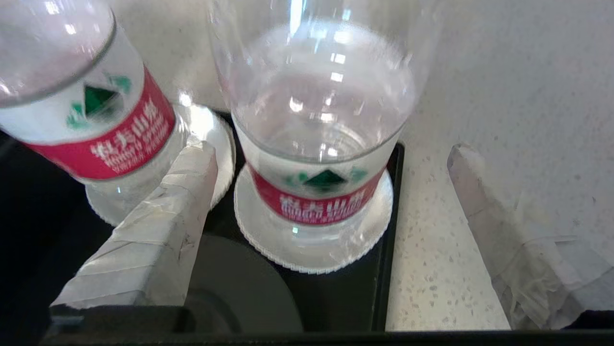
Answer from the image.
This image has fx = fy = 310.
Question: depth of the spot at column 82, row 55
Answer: 0.108 m

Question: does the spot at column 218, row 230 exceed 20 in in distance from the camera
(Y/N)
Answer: N

